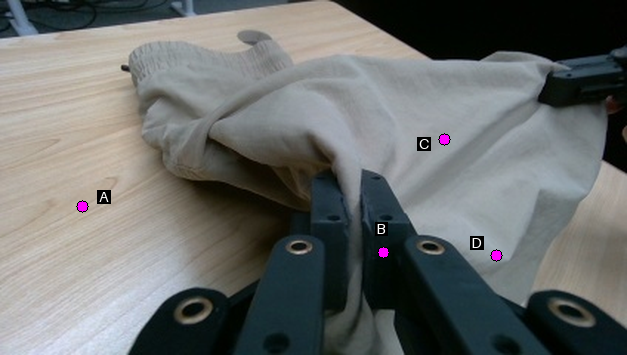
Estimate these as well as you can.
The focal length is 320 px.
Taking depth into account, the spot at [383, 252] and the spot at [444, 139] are 105 millimeters apart.
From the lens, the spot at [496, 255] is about 131 millimeters away.
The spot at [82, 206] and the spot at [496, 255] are 261 millimeters apart.
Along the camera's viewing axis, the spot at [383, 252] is 80 millimeters out.
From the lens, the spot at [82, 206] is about 229 millimeters away.
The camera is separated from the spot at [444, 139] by 164 millimeters.
